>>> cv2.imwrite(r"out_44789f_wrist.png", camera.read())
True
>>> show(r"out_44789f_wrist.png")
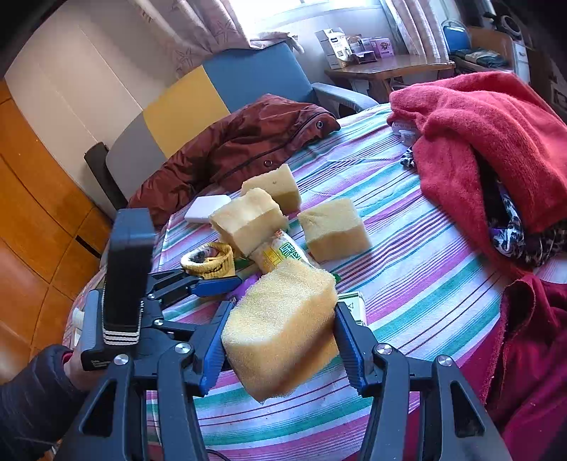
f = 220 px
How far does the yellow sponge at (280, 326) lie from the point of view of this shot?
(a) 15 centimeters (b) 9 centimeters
(b) 9 centimeters
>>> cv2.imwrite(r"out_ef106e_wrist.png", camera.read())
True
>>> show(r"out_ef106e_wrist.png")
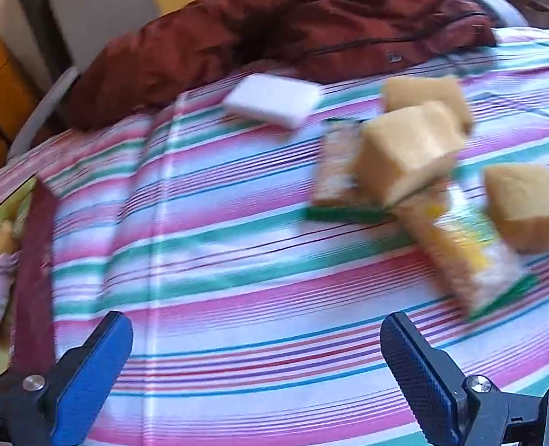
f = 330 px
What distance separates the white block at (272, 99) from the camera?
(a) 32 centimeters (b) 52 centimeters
(a) 32 centimeters
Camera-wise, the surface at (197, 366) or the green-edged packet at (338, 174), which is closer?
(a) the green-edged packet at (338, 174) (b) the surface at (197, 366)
(b) the surface at (197, 366)
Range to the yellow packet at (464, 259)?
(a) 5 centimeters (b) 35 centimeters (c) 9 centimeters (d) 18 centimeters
(d) 18 centimeters
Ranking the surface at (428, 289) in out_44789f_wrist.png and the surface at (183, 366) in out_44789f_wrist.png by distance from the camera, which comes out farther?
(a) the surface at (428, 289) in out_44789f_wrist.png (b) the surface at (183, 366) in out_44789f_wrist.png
(a) the surface at (428, 289) in out_44789f_wrist.png
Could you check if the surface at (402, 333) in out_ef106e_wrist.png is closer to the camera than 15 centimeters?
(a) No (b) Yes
(b) Yes
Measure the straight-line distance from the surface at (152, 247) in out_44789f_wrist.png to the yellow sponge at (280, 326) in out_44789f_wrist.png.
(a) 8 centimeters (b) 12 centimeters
(a) 8 centimeters
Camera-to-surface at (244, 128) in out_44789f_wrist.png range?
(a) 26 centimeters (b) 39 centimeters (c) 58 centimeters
(b) 39 centimeters
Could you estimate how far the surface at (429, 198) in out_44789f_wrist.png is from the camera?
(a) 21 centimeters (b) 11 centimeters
(a) 21 centimeters
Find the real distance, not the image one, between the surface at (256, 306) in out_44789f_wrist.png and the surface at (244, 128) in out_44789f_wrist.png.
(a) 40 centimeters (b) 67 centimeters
(a) 40 centimeters
